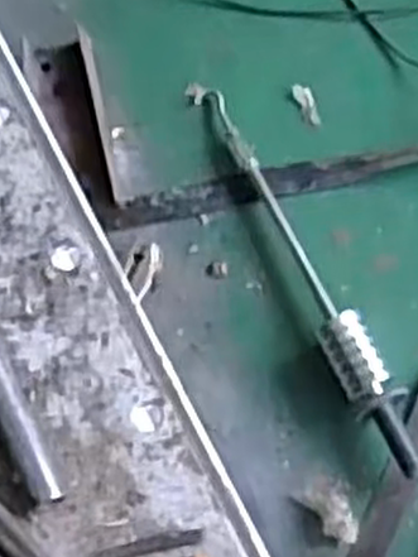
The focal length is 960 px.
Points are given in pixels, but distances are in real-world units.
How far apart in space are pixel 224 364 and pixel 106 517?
22.54 inches

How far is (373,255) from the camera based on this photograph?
1.278 metres

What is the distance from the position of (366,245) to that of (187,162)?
0.296 meters

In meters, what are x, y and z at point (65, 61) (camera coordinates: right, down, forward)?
(-0.213, -0.326, 1.480)

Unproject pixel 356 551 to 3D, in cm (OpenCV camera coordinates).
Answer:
(18.3, 33.8, 117.3)

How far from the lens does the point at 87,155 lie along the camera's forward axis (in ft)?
4.543

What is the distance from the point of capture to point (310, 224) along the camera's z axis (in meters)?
1.317

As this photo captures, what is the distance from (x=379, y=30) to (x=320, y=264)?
370mm

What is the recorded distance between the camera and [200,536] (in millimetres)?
700

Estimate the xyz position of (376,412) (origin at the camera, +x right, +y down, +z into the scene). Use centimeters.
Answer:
(20.9, 16.7, 117.9)

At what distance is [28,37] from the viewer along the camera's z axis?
149.8cm

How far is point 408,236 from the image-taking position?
127.5cm

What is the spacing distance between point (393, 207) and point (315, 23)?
1.038ft

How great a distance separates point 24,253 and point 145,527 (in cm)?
24.2

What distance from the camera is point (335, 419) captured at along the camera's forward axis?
1221mm

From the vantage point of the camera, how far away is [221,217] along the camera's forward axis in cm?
135.8

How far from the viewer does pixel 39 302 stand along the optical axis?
30.78 inches

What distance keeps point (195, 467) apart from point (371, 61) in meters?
0.834
